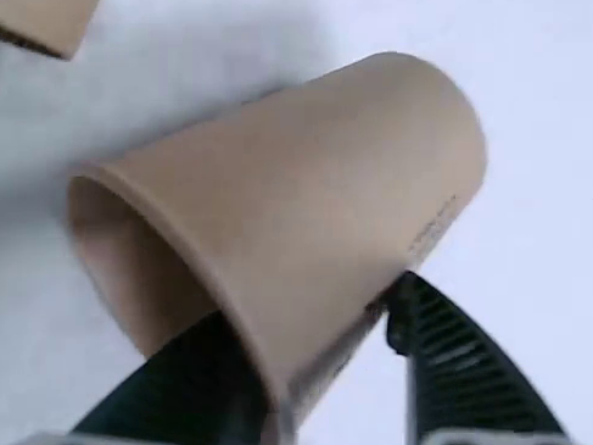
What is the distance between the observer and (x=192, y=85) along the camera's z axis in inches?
5.73

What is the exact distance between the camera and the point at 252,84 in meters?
0.15

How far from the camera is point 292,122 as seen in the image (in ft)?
0.38

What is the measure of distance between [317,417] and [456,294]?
0.07 meters

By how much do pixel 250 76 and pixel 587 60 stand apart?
18.1 cm

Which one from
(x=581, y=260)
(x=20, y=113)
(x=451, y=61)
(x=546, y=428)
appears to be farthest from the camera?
(x=581, y=260)

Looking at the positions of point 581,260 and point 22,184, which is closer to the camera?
point 22,184

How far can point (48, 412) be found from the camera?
0.454 ft

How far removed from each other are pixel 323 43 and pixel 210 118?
0.04m

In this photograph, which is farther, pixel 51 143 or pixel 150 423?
pixel 51 143

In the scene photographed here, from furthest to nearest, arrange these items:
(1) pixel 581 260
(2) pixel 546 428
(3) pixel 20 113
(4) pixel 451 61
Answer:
(1) pixel 581 260, (4) pixel 451 61, (3) pixel 20 113, (2) pixel 546 428

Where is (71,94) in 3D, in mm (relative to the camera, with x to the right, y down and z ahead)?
(-53, -30, 130)

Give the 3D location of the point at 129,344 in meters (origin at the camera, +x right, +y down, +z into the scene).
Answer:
(-0.043, 0.031, 0.147)

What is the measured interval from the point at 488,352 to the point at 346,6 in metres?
0.12

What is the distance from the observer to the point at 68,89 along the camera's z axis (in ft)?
0.42

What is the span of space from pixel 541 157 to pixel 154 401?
0.21 meters

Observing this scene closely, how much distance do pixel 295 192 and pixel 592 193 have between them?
0.22 metres

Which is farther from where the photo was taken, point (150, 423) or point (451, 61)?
point (451, 61)

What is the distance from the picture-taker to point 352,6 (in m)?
0.17

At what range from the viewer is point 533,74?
23.0 centimetres

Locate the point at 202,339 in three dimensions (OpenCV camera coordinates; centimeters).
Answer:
(-1.7, 2.2, 10.5)

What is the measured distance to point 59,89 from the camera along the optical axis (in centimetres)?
12.8

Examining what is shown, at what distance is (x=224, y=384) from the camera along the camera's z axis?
0.10 meters
